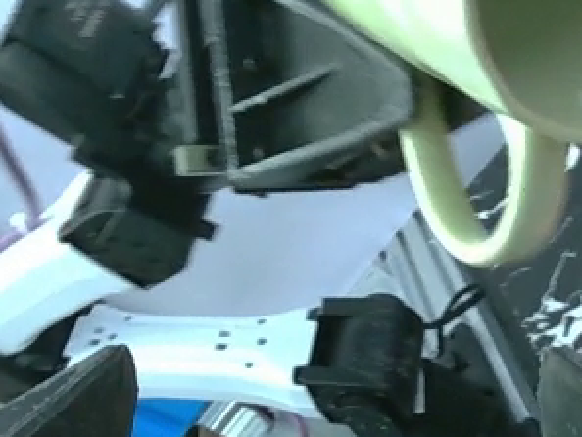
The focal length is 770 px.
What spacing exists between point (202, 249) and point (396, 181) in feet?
0.719

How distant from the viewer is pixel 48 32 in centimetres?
31.4

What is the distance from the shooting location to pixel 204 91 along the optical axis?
26.2 cm

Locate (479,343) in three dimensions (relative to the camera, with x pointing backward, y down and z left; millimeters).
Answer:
(-607, 101, -152)

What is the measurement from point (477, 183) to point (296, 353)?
1.053 feet

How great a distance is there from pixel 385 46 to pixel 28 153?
610 mm

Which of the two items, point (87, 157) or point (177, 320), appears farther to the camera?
point (177, 320)

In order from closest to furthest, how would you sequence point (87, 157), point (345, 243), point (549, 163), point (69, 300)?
1. point (549, 163)
2. point (87, 157)
3. point (69, 300)
4. point (345, 243)

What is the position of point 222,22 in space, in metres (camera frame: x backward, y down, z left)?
(-0.250, -0.062, 0.021)

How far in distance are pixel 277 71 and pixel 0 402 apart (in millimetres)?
417

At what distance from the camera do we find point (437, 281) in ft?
2.336

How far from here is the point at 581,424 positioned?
0.376 feet

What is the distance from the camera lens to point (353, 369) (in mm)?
486

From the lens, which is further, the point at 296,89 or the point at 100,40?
the point at 100,40

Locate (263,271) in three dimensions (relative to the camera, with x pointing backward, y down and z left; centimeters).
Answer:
(-84.8, 5.9, 2.9)

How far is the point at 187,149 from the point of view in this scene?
25.4cm

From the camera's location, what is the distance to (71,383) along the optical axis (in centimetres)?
11.9

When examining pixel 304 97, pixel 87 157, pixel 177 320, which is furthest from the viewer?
pixel 177 320

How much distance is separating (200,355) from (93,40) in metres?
0.268

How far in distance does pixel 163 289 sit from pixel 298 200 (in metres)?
0.180

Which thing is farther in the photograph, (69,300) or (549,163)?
(69,300)

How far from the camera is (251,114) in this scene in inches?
9.66

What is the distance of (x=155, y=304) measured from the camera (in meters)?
0.859
